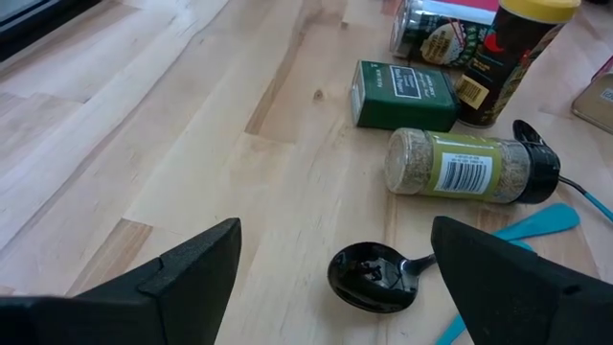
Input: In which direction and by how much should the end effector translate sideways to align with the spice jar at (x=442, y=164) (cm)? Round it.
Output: right: 7 cm
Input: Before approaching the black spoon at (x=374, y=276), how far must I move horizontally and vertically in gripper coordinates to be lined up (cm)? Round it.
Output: right: 2 cm, then down: 5 cm
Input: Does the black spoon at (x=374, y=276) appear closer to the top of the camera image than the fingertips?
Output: no
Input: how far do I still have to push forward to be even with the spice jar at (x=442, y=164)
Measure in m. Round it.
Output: around 0.09 m
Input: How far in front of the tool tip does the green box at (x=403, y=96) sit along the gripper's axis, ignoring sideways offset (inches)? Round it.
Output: around 6 in
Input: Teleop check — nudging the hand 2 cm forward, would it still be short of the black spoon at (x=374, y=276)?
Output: yes
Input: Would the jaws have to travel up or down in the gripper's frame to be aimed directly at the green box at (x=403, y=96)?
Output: up
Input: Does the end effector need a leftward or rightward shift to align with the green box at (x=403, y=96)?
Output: right
